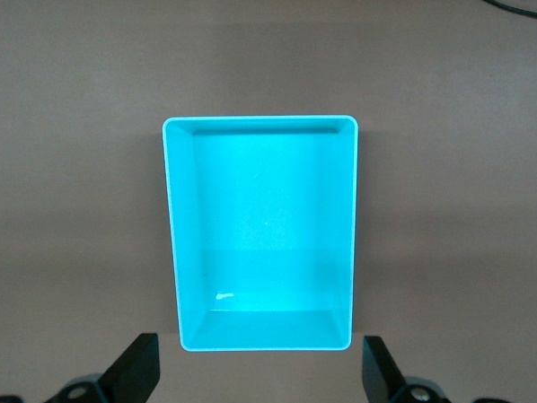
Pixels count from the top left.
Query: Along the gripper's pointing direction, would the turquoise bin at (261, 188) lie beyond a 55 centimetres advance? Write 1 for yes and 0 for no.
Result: 0
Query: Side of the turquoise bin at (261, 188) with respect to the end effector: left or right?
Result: left
